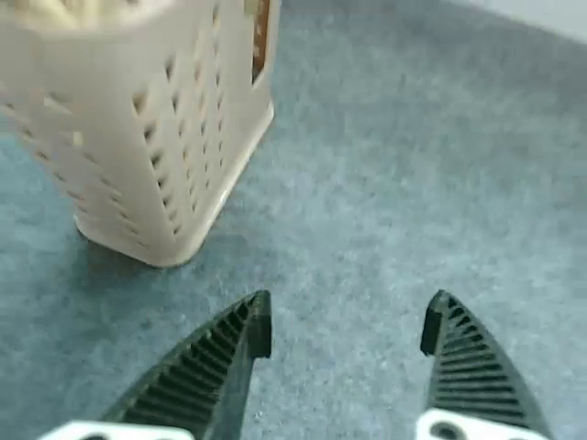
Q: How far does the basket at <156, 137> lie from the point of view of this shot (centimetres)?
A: 15.1 centimetres
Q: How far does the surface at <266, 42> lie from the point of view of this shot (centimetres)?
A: 23.4 centimetres
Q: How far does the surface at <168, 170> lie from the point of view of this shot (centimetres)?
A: 17.0 centimetres
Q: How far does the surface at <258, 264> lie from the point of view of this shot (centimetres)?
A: 23.9 centimetres
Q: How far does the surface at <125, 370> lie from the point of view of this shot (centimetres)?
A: 20.1 centimetres
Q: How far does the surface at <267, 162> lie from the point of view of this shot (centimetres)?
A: 27.7 centimetres
